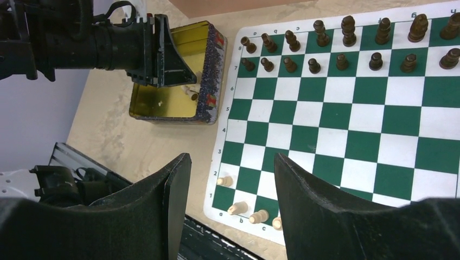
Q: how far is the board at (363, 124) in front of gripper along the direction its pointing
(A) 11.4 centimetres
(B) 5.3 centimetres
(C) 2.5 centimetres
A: (A)
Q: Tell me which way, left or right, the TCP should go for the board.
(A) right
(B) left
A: (A)
